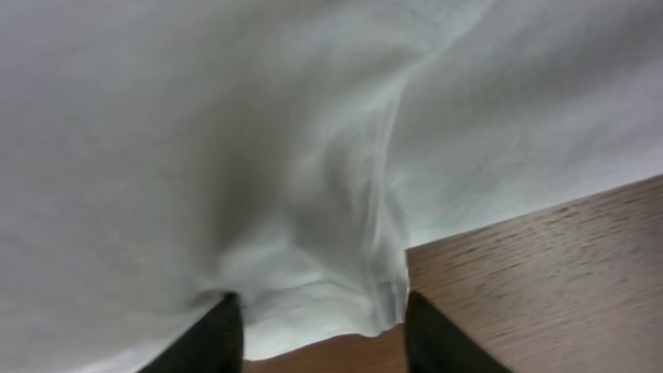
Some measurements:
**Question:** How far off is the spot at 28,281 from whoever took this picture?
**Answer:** Somewhere near 91 millimetres.

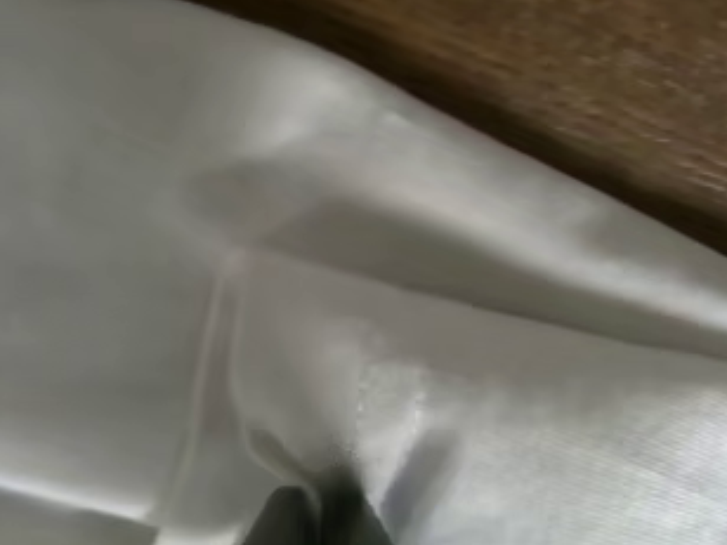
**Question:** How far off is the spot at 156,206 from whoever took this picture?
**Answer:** Somewhere near 96 millimetres.

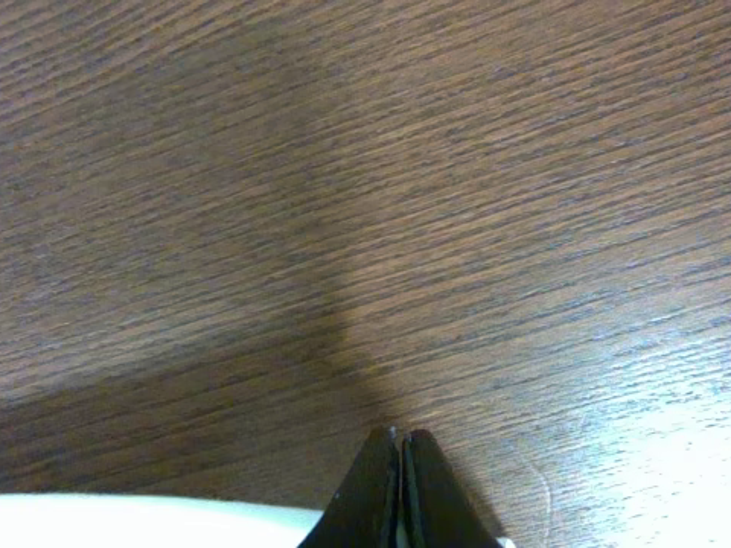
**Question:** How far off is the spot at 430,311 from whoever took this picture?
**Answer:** Somewhere near 124 millimetres.

